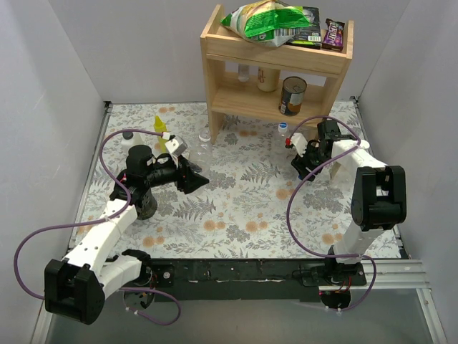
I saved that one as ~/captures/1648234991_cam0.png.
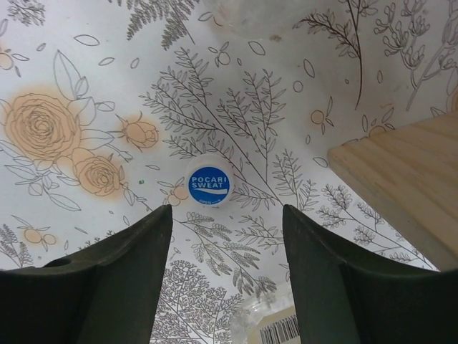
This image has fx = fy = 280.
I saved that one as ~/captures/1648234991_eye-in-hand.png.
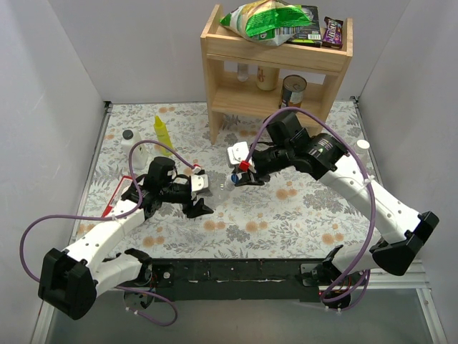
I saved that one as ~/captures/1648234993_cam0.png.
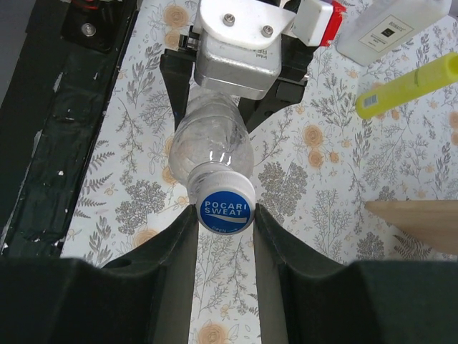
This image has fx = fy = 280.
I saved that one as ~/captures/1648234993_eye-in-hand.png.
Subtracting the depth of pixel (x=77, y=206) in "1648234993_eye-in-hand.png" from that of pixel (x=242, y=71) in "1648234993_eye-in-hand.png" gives -9.8 in.
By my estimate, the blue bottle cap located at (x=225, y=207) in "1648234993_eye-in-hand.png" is 5.3 in from the camera.
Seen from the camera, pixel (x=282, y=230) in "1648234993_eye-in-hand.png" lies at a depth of 4.1 in.
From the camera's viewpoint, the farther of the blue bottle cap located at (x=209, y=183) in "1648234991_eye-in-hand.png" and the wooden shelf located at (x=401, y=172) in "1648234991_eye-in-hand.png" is the blue bottle cap.
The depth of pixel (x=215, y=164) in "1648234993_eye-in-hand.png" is 6.5 in.
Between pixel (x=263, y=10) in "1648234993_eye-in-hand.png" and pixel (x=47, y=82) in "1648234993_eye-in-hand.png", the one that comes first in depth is pixel (x=263, y=10) in "1648234993_eye-in-hand.png".
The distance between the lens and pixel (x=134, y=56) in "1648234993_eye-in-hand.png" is 16.8 in.
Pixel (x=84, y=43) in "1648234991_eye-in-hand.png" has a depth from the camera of 5.8 in.
